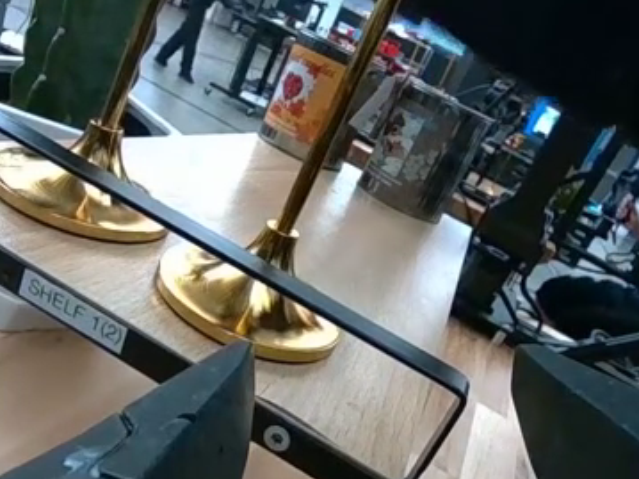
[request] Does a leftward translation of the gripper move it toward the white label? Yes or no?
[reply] Yes
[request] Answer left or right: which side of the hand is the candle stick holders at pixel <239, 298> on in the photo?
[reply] Left
